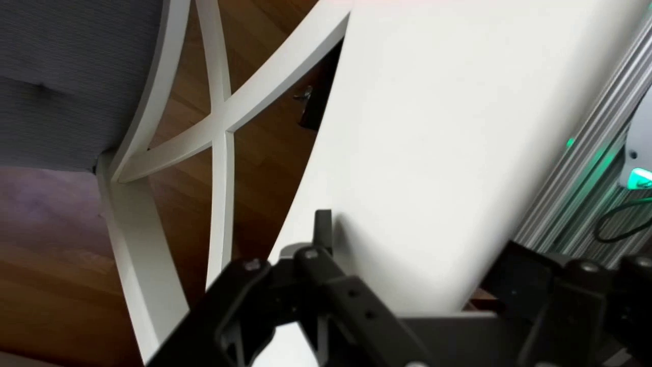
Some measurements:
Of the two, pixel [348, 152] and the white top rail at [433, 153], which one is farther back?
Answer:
pixel [348, 152]
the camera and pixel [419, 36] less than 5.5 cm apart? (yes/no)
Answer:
no
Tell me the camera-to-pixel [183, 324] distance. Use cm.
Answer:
9.1 cm
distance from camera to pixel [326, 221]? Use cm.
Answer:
15.2 cm
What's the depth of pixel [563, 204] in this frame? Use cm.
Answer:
38.8 cm
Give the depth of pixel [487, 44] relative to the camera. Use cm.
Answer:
11.5 cm
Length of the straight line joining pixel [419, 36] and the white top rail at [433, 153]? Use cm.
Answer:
4.1 cm
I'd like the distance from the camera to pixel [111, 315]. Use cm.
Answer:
120.4 cm
